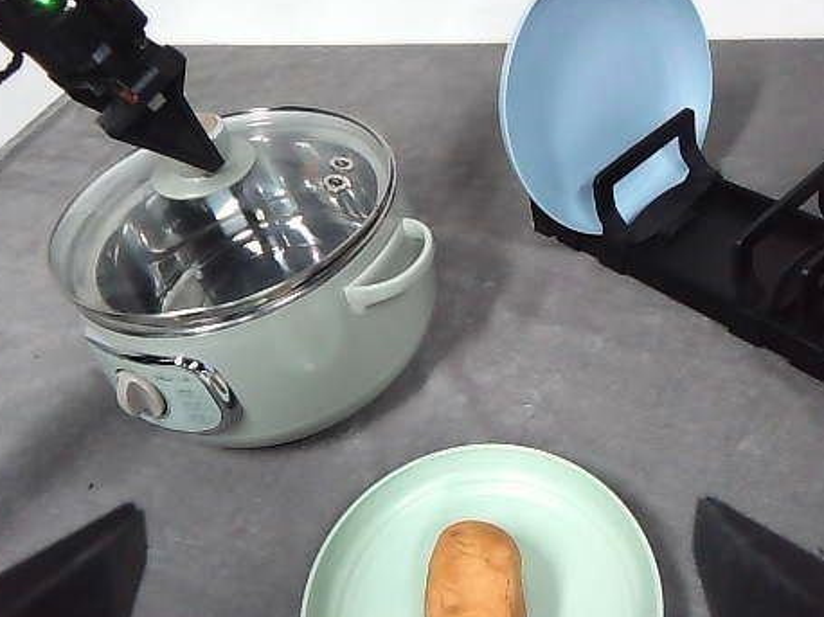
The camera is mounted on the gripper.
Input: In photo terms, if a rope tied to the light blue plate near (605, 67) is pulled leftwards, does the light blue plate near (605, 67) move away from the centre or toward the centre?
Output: Toward the centre.
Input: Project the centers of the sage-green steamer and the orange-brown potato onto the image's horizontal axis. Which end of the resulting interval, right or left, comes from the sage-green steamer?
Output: Left.
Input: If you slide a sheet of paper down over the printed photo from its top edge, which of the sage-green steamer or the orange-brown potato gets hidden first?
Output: The sage-green steamer.
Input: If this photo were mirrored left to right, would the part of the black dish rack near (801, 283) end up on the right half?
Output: No.
